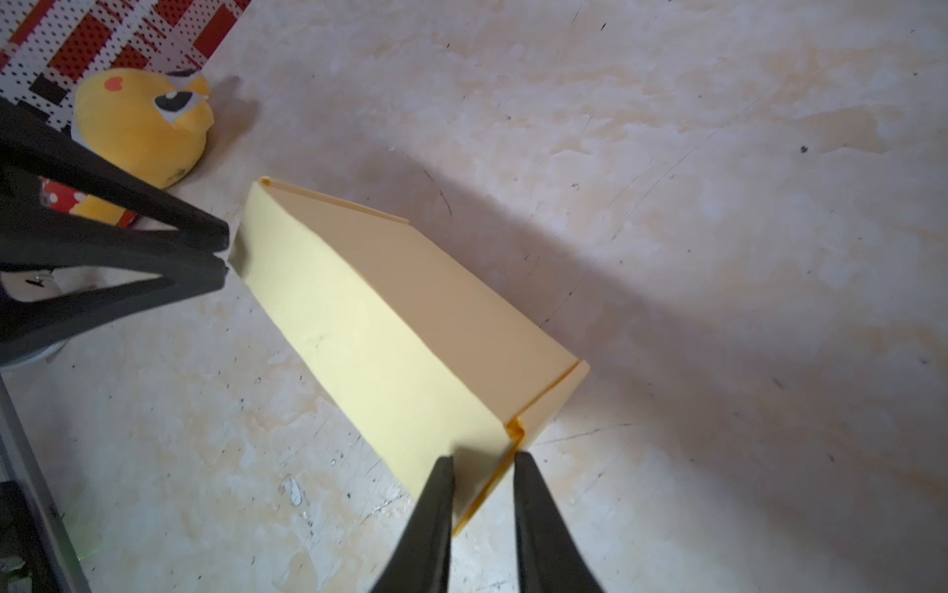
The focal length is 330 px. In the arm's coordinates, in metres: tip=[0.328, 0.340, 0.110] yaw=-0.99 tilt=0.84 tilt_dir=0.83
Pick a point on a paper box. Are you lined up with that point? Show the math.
Paper box: pixel (446, 375)
Where the gripper would land if it went straight down: (479, 481)
Offset right in the image ~ -0.010 m
Offset up in the image ~ 0.027 m
Image right, in the arm's axes = (cos(yaw), sin(yaw)) = (cos(-0.99), sin(-0.99)) = (0.549, -0.836)
Image up, in the arm's axes = (-sin(yaw), cos(yaw)) = (0.836, 0.549)
Move = offset right * image right + offset up * image up = -0.010 * (0.549, -0.836) + 0.027 * (0.836, 0.549) = (0.017, 0.023) m
Target = tip + move = (0.328, 0.340) + (0.017, 0.023) = (0.345, 0.363) m
Length of the move = sqrt(0.017**2 + 0.023**2) = 0.029 m
Lined up (within 0.02 m)? 0.029 >= 0.02, so no
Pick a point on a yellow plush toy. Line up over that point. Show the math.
Yellow plush toy: pixel (143, 120)
Where the gripper would land if it went straight down: (479, 481)
Offset right in the image ~ -0.310 m
Offset up in the image ~ 0.237 m
Image right, in the arm's axes = (cos(yaw), sin(yaw)) = (cos(-0.99), sin(-0.99)) = (0.549, -0.836)
Image up, in the arm's axes = (-sin(yaw), cos(yaw)) = (0.836, 0.549)
Move = offset right * image right + offset up * image up = -0.310 * (0.549, -0.836) + 0.237 * (0.836, 0.549) = (0.028, 0.389) m
Target = tip + move = (0.328, 0.340) + (0.028, 0.389) = (0.356, 0.729) m
Length of the move = sqrt(0.028**2 + 0.389**2) = 0.390 m
Lined up to begin with (within 0.02 m)? 0.390 >= 0.02, so no
